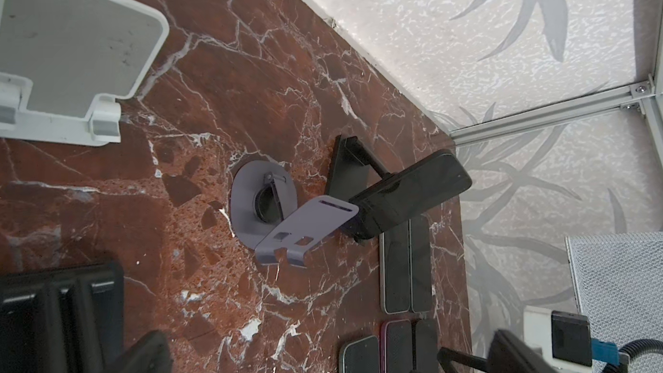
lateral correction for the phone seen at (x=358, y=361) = right
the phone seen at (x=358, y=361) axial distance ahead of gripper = 18 cm
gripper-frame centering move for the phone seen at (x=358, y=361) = 4 cm right / 27 cm down
